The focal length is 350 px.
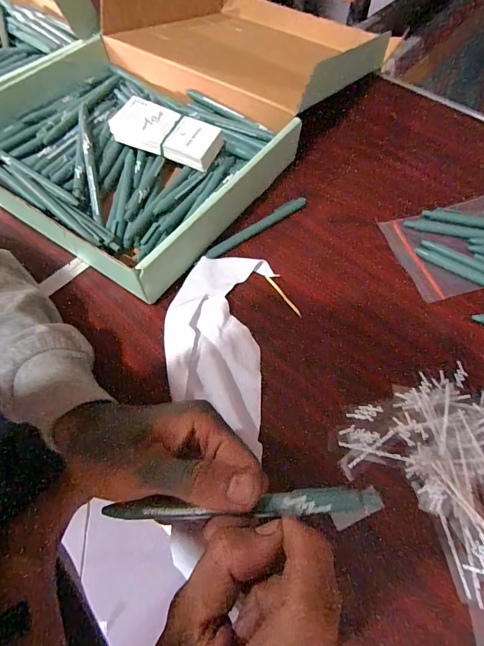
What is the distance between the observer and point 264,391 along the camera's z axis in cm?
29.4

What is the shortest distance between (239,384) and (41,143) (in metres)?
0.36

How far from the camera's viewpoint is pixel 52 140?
40.2cm

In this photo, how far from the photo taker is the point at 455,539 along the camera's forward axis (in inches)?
9.66

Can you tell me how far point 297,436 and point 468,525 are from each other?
0.13m

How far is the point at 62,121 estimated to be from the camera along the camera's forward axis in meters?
0.41

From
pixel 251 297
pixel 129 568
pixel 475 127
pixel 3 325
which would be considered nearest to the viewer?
pixel 3 325

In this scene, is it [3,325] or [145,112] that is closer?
[3,325]

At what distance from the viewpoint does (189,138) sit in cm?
37.9

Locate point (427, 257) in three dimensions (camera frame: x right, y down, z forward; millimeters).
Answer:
(184, -65, 353)

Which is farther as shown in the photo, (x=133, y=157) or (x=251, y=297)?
(x=133, y=157)

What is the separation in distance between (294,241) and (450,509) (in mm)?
260

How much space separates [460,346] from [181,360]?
24.3cm

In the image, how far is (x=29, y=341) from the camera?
24.3cm

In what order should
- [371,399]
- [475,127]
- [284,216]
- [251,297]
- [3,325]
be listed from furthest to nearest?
[475,127], [284,216], [251,297], [371,399], [3,325]

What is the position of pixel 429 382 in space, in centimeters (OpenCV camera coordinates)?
(15.7, 5.0, 29.8)

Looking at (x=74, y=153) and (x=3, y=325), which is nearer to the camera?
(x=3, y=325)

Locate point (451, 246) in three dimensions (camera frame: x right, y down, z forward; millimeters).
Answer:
(210, -77, 356)

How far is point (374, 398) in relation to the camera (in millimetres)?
293

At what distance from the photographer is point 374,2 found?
642 millimetres

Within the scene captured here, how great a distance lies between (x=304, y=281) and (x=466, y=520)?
0.737 feet

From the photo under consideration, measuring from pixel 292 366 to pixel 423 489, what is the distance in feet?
0.43

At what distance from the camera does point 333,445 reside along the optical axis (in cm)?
27.5
